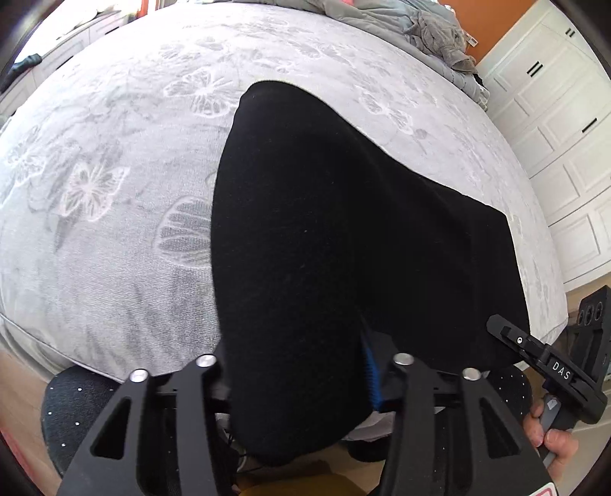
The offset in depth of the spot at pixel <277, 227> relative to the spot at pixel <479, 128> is -0.514 m.
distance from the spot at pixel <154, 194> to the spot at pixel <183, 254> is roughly 0.054 m
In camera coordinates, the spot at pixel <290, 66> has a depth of 0.274 m.
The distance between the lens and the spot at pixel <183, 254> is 0.137 m.
